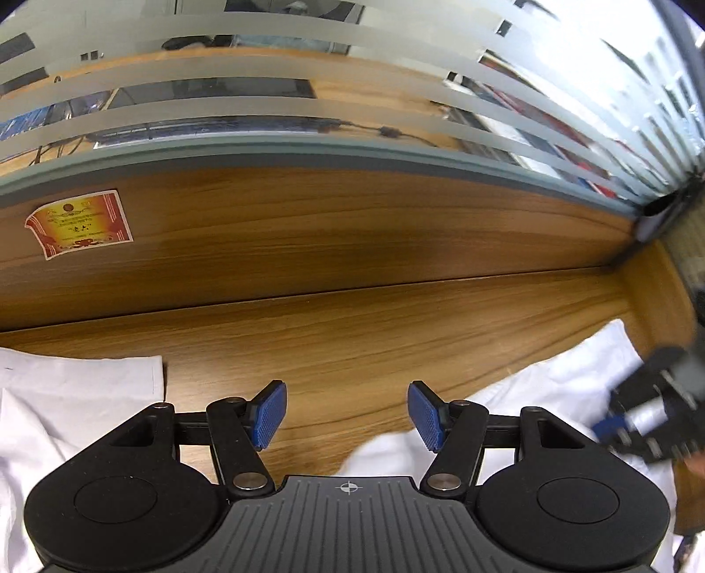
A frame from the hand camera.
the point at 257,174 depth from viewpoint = 5.9 inches.
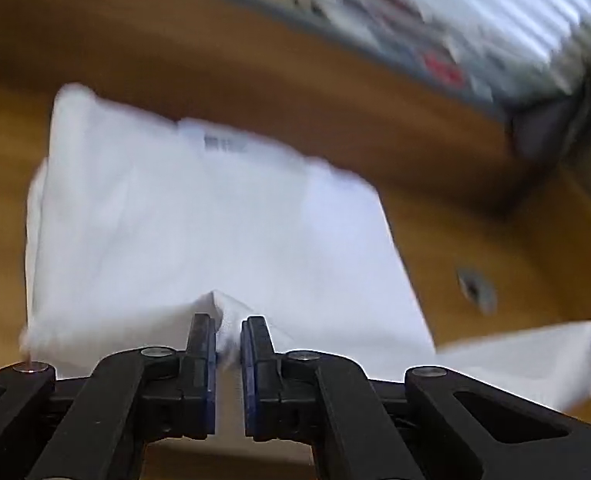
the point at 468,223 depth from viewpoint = 28.6 inches.
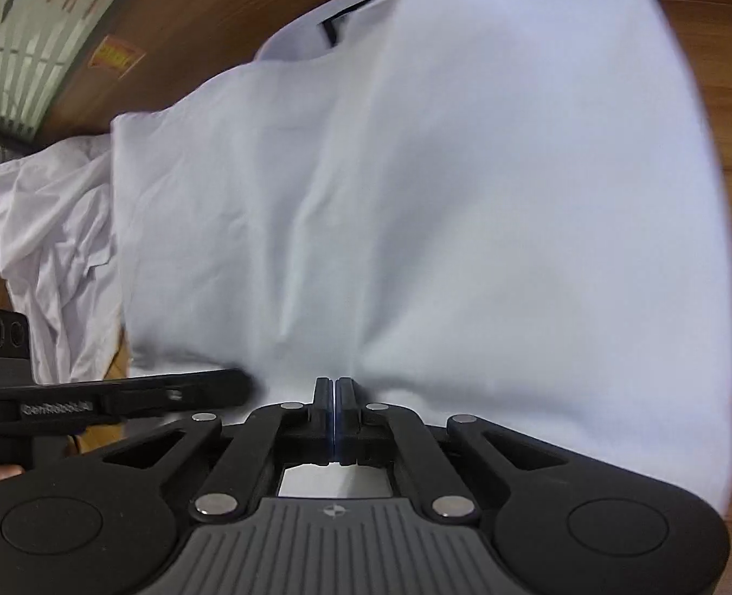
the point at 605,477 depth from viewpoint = 2.3 inches.
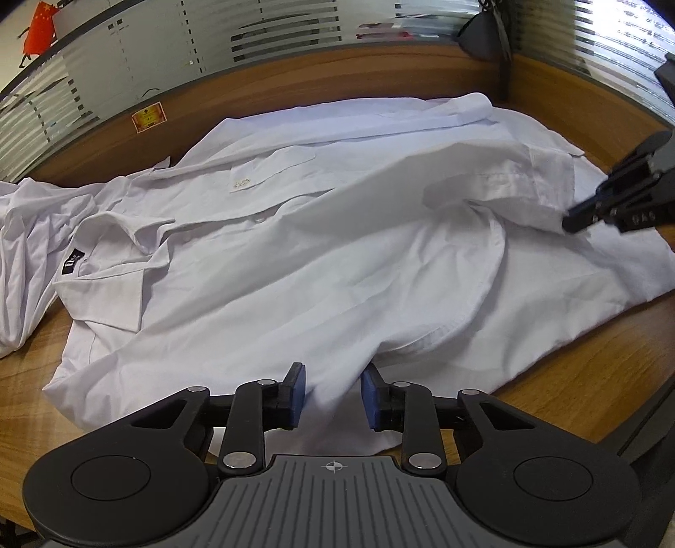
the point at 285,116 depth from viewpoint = 18.7 inches.
